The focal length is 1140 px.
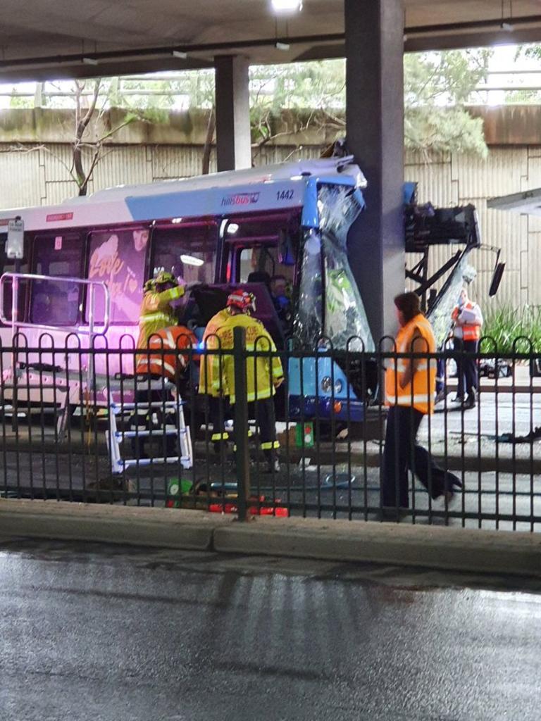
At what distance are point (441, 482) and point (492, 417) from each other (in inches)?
290

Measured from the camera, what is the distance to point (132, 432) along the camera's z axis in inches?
466

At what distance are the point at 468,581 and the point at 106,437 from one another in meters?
7.50

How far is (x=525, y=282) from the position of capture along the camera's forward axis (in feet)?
100

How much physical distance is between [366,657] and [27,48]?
845 inches

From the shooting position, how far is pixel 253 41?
76.8 feet

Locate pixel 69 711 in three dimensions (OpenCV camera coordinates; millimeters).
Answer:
(-913, 1593, 5160)

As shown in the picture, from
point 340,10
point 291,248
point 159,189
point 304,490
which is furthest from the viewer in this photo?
point 340,10

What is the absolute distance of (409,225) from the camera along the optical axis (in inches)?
693

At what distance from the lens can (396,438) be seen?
9.01 meters

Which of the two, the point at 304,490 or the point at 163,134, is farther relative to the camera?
the point at 163,134

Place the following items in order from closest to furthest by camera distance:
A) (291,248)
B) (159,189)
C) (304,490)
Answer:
(304,490)
(291,248)
(159,189)

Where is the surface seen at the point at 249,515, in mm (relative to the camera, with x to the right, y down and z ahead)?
(-157, 1176, 8609)

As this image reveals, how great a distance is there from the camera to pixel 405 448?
940cm

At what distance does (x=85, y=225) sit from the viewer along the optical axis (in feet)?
56.4

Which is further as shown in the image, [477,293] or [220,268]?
[477,293]

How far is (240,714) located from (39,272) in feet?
45.0

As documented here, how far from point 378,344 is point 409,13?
47.9ft

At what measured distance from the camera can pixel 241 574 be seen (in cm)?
768

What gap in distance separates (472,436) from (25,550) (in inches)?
290

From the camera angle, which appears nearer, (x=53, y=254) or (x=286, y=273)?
(x=286, y=273)

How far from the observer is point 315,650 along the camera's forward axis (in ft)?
19.7

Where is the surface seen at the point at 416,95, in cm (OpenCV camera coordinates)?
(389, -705, 3025)
